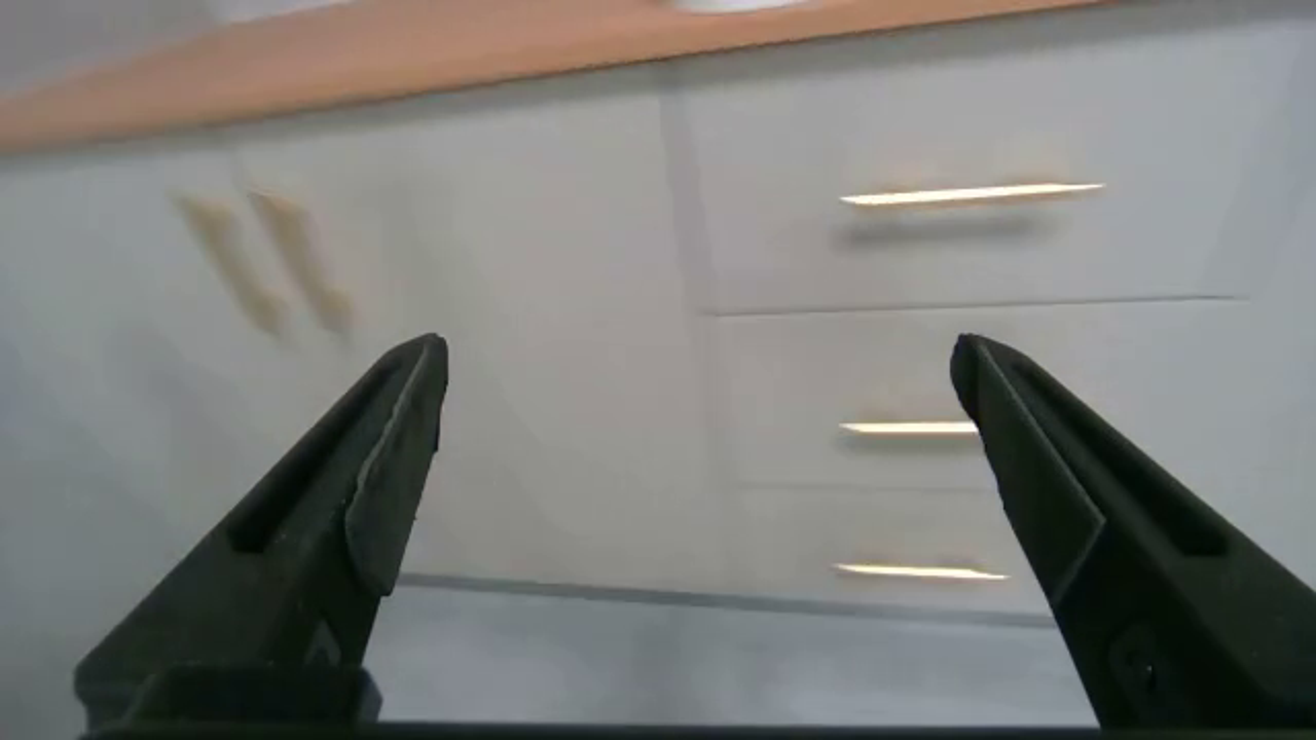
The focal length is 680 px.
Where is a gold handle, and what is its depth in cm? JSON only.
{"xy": [284, 216], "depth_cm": 60.8}
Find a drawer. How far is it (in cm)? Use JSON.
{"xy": [983, 103], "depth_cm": 45.8}
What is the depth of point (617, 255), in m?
0.579
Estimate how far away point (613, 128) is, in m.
0.507
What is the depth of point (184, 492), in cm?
95.1
